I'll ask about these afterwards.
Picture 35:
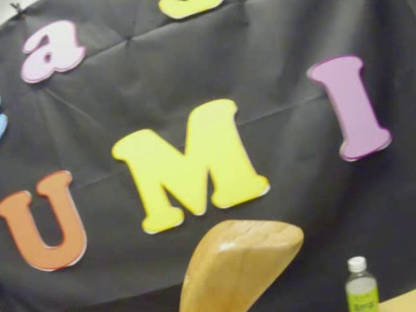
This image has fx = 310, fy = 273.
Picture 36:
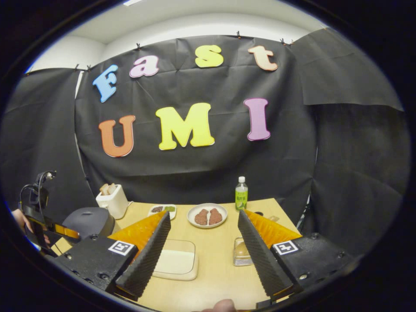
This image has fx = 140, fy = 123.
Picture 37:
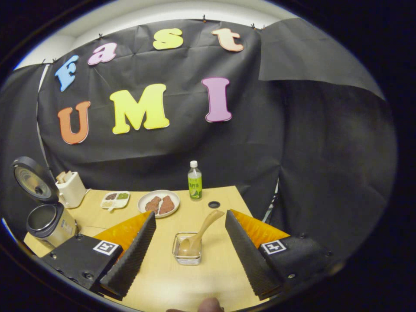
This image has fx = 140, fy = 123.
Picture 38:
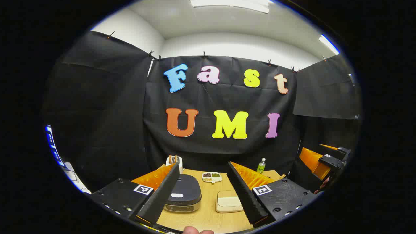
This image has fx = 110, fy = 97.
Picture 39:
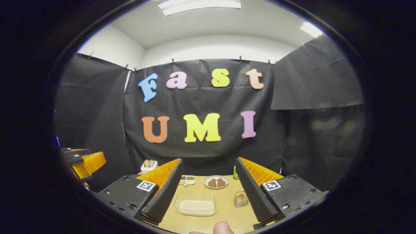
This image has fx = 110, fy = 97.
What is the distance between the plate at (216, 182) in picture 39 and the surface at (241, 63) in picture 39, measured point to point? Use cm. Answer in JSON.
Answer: {"result_cm": 153.3}
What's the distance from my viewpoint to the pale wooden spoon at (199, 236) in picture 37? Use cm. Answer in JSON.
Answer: {"result_cm": 30.2}
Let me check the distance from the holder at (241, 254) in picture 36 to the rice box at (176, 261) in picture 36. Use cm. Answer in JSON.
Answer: {"result_cm": 23.1}
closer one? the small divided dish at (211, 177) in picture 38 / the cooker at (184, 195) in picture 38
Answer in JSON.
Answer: {"result": "cooker"}
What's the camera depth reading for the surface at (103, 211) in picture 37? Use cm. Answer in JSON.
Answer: {"result_cm": 49.0}
